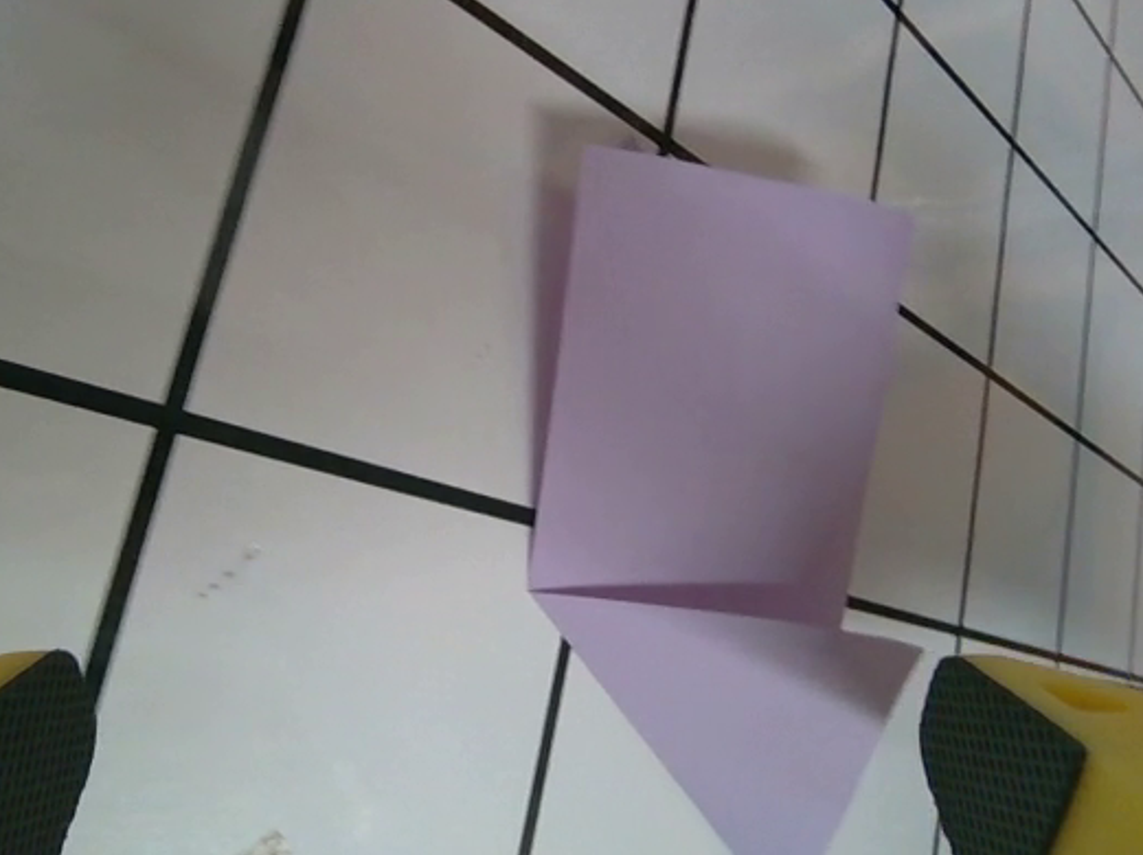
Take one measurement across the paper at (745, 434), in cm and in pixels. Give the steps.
Physical size ≈ 16.7 cm
Opposite edges: (697, 806), (778, 182)
Size in the image = sqrt((778 - 697)^2 + (806 - 182)^2) = 629 px
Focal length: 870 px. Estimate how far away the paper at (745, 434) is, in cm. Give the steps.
Distance = focal length * physical size / size in the image = 870 * 16.7 / 629 = 23.1 cm
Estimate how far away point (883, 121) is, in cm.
29.0
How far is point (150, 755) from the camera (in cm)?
13.9
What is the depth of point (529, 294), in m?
0.191
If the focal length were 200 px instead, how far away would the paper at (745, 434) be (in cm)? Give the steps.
Distance = focal length * physical size / size in the image = 200 * 16.7 / 629 = 5.3 cm
